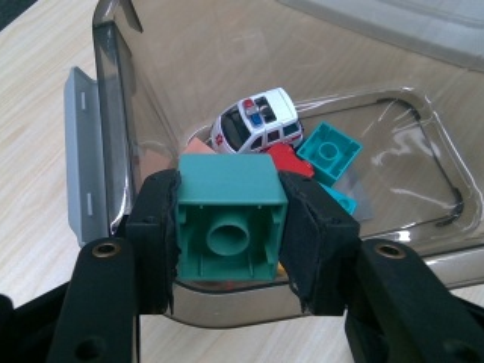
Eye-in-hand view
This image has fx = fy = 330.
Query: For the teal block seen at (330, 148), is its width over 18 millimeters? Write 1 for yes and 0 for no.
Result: 1
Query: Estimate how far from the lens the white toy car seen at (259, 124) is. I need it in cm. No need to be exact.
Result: 21 centimeters
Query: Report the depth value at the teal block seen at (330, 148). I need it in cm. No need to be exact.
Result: 23 centimeters
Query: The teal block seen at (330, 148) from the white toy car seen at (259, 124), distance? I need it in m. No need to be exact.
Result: 0.05 meters
